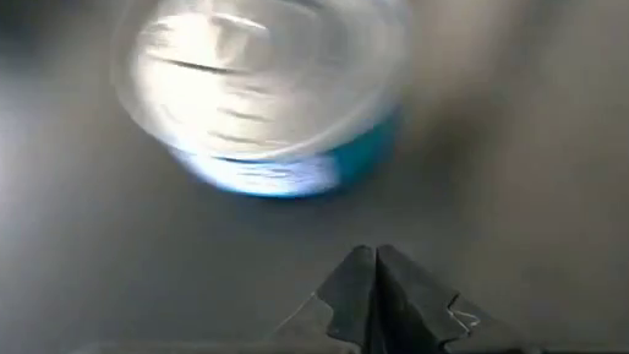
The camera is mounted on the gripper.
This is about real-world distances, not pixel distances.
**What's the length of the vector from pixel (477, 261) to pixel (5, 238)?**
163 mm

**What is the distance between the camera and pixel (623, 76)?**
147 mm

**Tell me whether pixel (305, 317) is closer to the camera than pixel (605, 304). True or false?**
true

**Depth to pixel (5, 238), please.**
144 mm

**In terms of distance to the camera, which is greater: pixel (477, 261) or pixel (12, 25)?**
pixel (12, 25)

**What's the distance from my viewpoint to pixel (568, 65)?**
151 mm

